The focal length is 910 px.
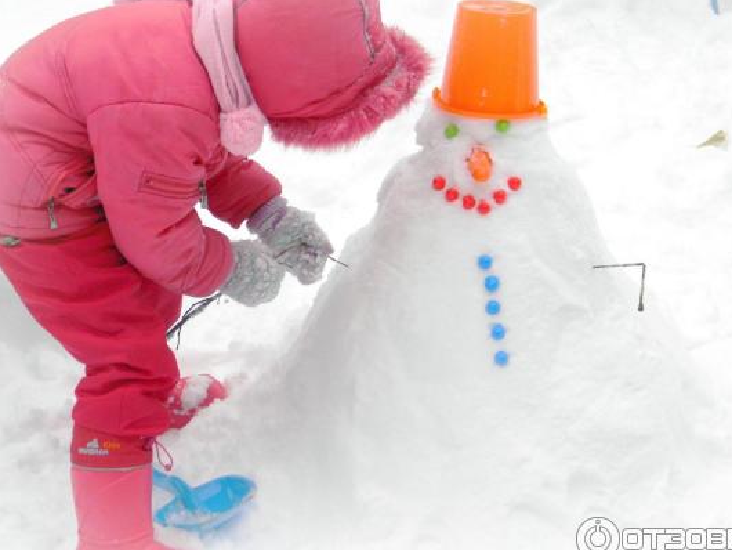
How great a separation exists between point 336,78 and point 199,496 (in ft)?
1.96

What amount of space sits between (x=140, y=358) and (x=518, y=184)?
21.6 inches

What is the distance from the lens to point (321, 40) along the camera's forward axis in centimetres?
105

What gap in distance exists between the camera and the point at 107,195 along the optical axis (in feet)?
3.63

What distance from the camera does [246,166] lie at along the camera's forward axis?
4.60 feet

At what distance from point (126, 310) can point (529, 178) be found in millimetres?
555

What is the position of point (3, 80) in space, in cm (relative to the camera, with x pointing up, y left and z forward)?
(25, 47, 117)

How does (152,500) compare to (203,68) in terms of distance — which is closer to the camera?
(203,68)

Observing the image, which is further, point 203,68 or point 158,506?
point 158,506

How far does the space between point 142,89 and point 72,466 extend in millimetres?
509

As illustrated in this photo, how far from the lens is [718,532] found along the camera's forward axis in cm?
118

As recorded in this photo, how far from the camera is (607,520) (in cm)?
117

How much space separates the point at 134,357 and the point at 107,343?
0.04 meters

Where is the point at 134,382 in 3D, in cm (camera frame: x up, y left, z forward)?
(-14, 31, 122)

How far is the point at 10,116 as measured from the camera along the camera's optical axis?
1.13m

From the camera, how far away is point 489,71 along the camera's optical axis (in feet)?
3.68

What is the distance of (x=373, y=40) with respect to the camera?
3.60 ft

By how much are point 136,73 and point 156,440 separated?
0.57 m

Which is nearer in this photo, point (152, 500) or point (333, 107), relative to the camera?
point (333, 107)

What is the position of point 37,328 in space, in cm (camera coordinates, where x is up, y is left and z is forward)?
(-9, 56, 157)

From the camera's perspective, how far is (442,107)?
1179 millimetres
